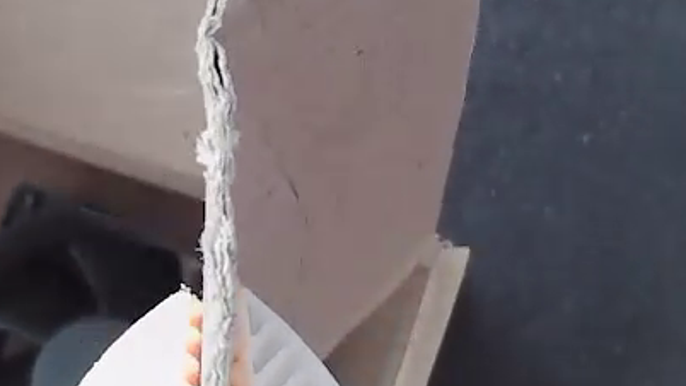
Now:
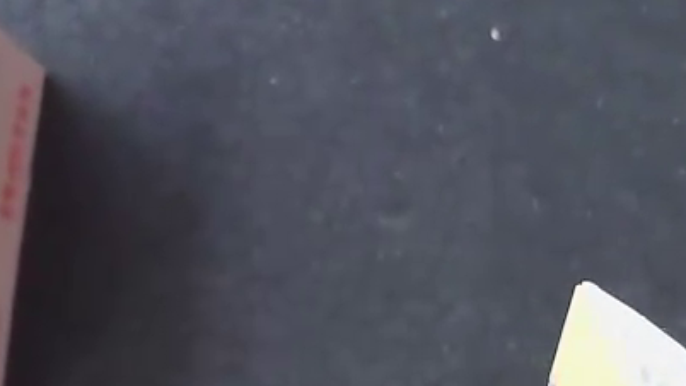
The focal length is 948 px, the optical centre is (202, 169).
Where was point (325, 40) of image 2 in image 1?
out of view
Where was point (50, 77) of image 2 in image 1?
[464, 286]
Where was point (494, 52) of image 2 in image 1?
out of view
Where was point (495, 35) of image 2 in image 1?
out of view
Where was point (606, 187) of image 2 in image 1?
out of view
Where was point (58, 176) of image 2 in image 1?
out of view
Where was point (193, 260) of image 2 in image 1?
out of view
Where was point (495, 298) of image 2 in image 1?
out of view
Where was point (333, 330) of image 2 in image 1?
out of view
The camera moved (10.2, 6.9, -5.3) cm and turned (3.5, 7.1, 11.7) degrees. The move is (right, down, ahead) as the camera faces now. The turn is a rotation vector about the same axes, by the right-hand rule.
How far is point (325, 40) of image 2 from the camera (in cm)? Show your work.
In image 1: out of view, so can't triangulate
Depth ≈ 30.7 cm
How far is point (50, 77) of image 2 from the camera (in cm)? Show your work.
In image 1: (464, 286)
Lens distortion: too large to triangulate
Depth ≈ 32.0 cm
